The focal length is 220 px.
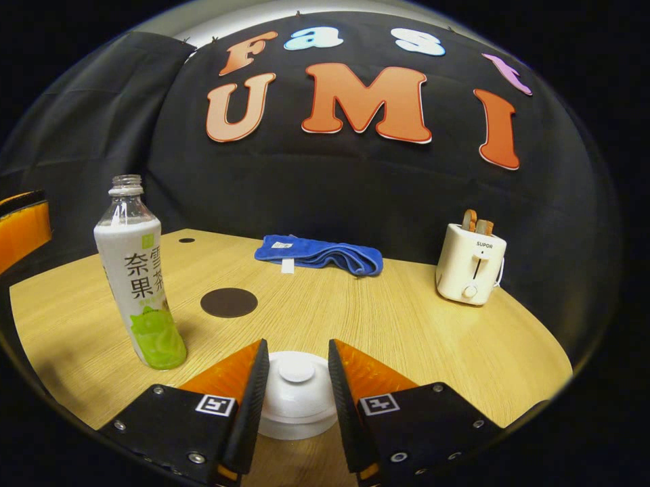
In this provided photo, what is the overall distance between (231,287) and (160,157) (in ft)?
2.796

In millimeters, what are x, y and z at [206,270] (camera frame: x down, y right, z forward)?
(65, -251, 408)

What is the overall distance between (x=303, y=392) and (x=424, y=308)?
303 mm

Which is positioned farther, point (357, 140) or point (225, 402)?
point (357, 140)

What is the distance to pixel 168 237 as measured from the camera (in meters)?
0.619

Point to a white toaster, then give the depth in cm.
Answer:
[470,264], 33.3 cm

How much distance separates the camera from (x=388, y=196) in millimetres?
540

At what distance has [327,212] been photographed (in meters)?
0.596

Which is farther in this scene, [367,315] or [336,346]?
[367,315]

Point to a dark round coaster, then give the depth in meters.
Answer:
[229, 303], 0.296 meters

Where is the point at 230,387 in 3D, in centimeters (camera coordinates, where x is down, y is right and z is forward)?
(8.2, -4.4, 7.7)

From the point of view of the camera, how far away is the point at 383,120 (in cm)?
47.3

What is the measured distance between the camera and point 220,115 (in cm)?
57.5

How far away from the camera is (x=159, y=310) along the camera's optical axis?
4.92 inches

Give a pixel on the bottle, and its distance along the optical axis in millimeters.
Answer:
(138, 284), 105 millimeters

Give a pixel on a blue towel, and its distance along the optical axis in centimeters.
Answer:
[321, 253], 51.0 centimeters

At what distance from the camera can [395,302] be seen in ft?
1.185

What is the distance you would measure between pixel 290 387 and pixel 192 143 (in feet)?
2.924

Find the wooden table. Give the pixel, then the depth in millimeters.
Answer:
(402, 325), 285 millimeters

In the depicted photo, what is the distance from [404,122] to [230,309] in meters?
0.617

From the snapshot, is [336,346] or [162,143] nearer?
[336,346]

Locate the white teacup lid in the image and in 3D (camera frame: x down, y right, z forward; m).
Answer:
(295,396), at (0.105, -0.014, 0.099)

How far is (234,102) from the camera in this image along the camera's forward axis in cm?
55.2
